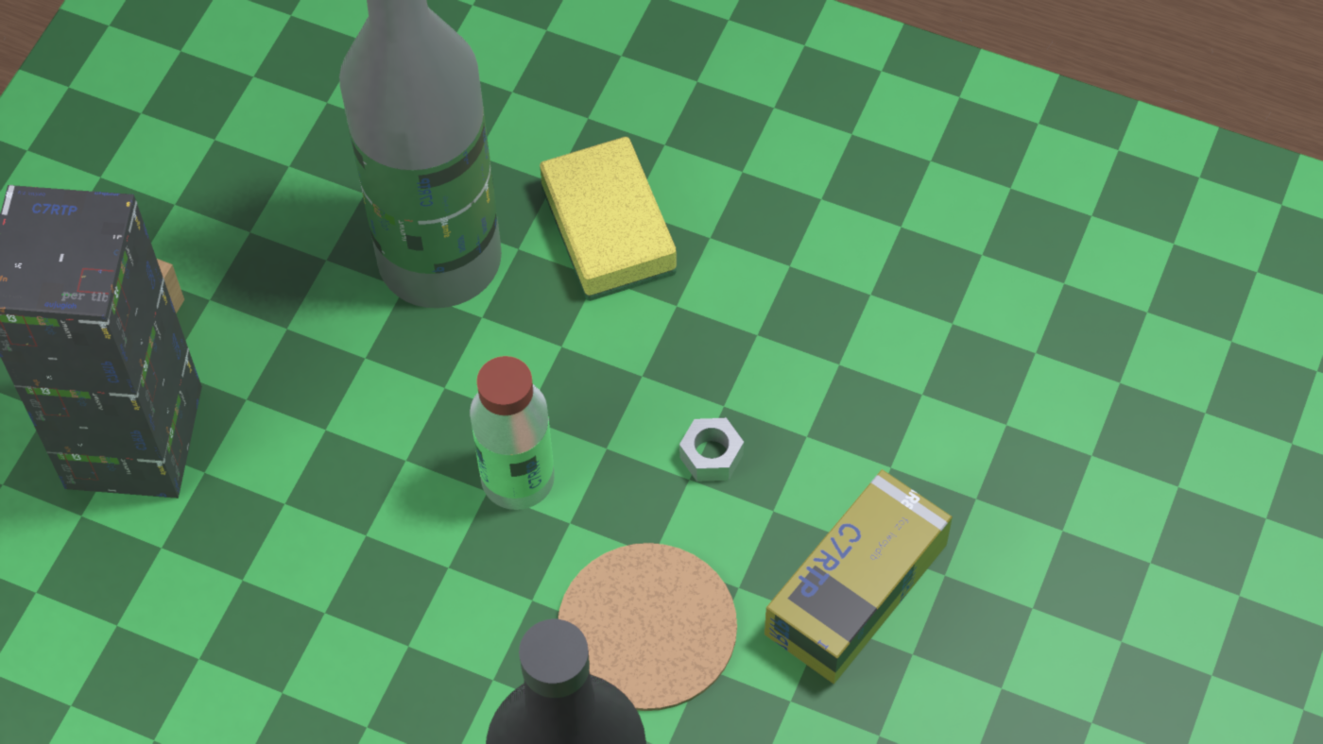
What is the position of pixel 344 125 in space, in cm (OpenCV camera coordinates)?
(-19.9, -15.5, 160.1)

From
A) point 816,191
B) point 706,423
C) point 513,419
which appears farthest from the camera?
point 816,191

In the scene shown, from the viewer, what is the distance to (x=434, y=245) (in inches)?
57.98

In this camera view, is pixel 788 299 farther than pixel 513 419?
Yes

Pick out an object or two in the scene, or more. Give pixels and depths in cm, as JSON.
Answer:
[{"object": "nut", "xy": [716, 434], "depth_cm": 148.1}, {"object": "box", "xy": [857, 576], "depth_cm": 140.3}]

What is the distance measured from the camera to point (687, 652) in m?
1.420

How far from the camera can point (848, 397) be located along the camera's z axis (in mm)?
1502

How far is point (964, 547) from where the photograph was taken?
57.23 inches

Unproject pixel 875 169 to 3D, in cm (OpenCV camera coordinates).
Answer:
(13.3, -12.6, 158.0)

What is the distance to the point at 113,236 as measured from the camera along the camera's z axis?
1314mm

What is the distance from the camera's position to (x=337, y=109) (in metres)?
1.607

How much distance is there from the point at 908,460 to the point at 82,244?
487 mm

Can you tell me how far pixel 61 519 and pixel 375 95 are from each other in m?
0.321

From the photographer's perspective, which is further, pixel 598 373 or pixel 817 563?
pixel 598 373

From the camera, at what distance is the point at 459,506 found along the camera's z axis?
57.88 inches

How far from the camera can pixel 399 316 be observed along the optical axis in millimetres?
1533

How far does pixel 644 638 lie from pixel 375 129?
0.319 m
